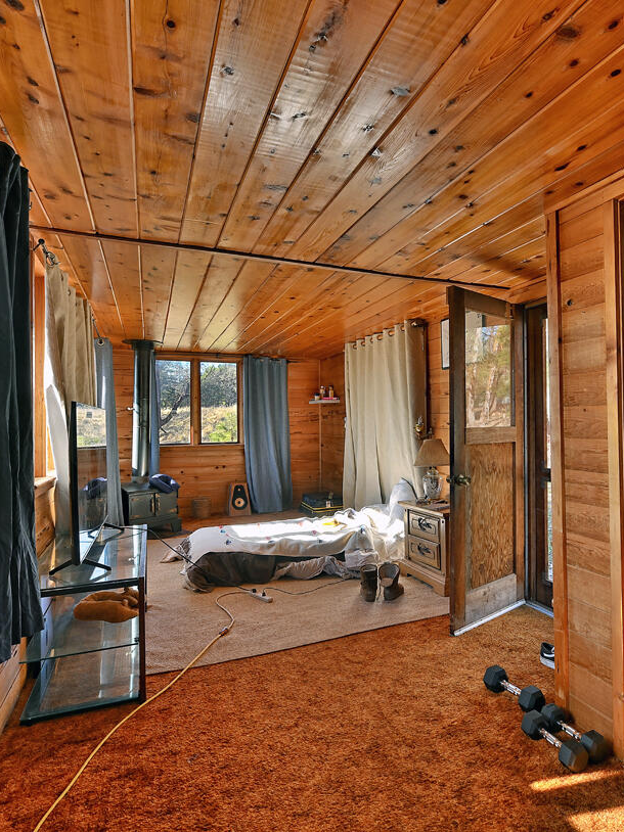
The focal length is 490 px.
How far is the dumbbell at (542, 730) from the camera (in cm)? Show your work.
Edges: (524, 713), (586, 766)
True span ~ 31.2 cm
Span in pixels = sqrt((586 - 524)**2 + (766 - 713)**2) = 82 px
Distance from the camera = focal length * true span / span in pixels = 490 * 31.2 / 82 = 186.4 cm
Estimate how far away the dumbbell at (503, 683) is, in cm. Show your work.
Edges: (485, 670), (542, 706)
True span ~ 30.9 cm
Span in pixels = sqrt((542 - 485)**2 + (706 - 670)**2) = 67 px
Distance from the camera = focal length * true span / span in pixels = 490 * 30.9 / 67 = 226.0 cm
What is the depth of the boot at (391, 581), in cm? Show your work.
Edges: (387, 561), (393, 600)
True span ~ 28.1 cm
Span in pixels = sqrt((393 - 387)**2 + (600 - 561)**2) = 39 px
Distance from the camera = focal length * true span / span in pixels = 490 * 28.1 / 39 = 353.1 cm
